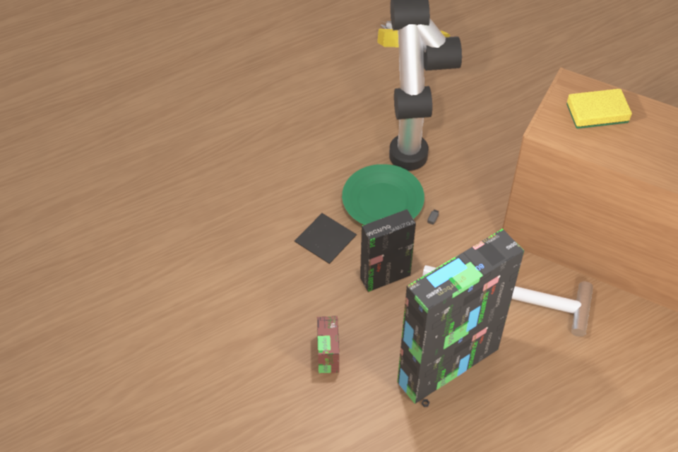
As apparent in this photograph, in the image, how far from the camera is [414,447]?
1706mm

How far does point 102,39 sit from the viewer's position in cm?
232.8

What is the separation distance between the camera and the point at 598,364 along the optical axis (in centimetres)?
180.3

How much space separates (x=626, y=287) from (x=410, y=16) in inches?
26.46

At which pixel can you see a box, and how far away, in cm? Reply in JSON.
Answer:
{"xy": [387, 250], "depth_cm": 181.0}

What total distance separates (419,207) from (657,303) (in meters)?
0.501

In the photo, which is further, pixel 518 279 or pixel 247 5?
pixel 247 5

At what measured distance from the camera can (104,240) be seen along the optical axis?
6.476 feet

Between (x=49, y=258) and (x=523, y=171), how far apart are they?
94.9 centimetres

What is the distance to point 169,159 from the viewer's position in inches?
82.74

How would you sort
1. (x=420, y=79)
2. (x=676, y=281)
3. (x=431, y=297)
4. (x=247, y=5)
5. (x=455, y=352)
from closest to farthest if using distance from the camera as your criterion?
(x=431, y=297)
(x=455, y=352)
(x=676, y=281)
(x=420, y=79)
(x=247, y=5)

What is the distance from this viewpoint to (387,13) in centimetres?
238.2

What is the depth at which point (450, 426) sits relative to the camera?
1730mm

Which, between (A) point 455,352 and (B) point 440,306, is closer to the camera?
(B) point 440,306

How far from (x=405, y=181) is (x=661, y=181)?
0.566 meters

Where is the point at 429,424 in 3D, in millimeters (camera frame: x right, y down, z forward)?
(162, 354, 1732)

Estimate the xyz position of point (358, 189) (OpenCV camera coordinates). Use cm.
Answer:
(4.1, -7.6, 204.1)

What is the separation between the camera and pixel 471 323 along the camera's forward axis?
1.647m
